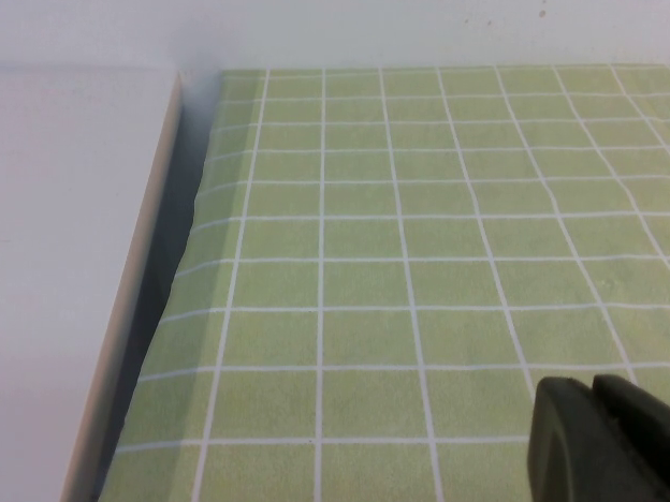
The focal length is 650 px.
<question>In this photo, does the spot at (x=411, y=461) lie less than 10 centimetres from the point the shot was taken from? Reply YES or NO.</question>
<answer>NO</answer>
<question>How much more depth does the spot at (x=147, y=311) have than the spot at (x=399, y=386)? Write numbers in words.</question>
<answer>Eleven centimetres</answer>
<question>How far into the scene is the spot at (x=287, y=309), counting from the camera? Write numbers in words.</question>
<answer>Thirty-four centimetres</answer>
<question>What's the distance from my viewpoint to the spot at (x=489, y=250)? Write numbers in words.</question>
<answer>Thirty-eight centimetres</answer>
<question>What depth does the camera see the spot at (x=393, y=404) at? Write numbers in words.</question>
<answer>Thirty centimetres</answer>
